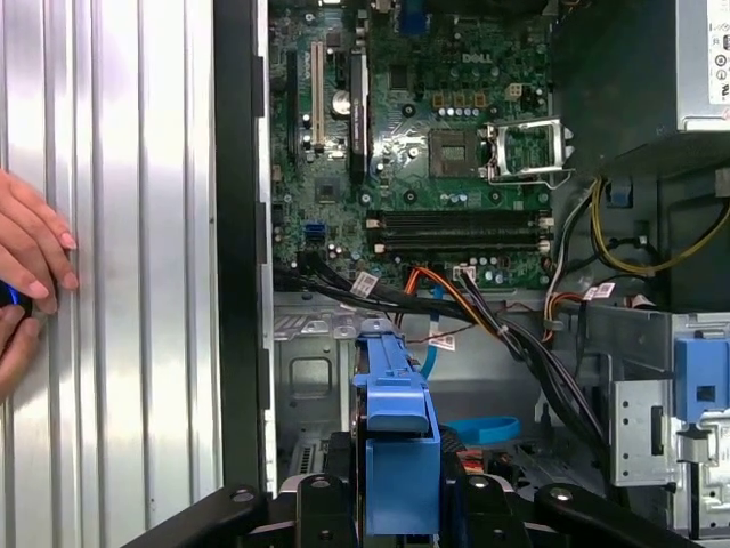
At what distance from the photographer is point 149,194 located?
0.399 meters

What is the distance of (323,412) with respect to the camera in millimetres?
402

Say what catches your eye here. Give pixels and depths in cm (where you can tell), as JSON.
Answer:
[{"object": "blue carrier", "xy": [394, 452], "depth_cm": 12.8}, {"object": "blue flat cable", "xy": [479, 428]}]

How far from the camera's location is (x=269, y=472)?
0.782 feet

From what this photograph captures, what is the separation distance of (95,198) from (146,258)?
70mm

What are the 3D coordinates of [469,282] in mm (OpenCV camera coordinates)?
(85, 3, 358)

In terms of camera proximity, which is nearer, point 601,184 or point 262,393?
point 262,393

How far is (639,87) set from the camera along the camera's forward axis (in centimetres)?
29.1

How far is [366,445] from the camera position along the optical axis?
0.129 m

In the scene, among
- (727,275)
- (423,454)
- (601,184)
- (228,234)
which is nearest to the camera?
(423,454)

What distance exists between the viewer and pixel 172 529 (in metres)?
0.093

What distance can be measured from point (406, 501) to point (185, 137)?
37.4 centimetres

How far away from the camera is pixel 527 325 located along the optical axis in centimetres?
40.7

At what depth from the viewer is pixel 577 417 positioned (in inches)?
11.51

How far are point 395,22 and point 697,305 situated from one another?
34.7cm

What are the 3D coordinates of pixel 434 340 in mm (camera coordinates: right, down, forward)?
(55, 47, 347)

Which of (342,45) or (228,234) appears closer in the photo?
(228,234)

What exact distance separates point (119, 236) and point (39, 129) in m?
0.115
